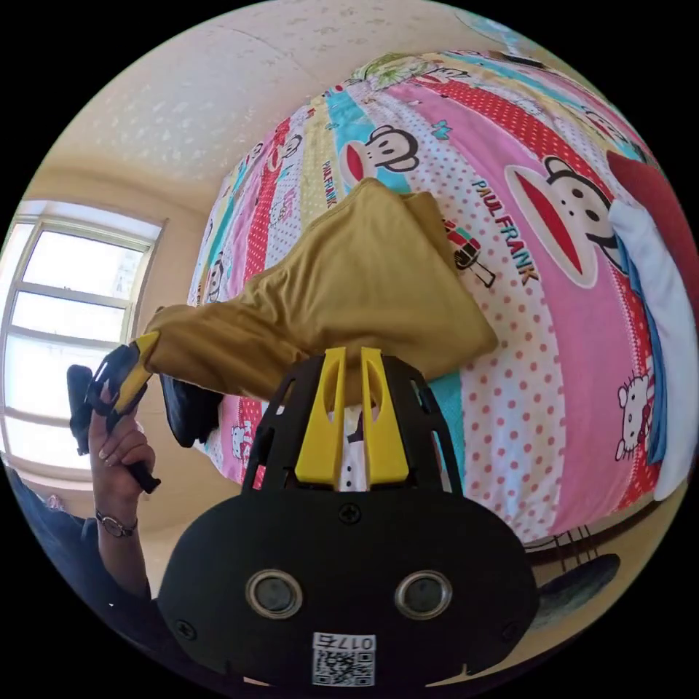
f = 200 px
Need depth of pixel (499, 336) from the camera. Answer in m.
approximately 0.156 metres
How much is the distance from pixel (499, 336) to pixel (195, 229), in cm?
approximately 179.8 centimetres
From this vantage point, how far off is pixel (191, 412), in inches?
approximately 16.0 inches
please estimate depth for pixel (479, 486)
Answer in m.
approximately 0.139 metres
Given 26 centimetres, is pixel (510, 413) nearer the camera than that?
yes
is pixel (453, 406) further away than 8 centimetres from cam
yes
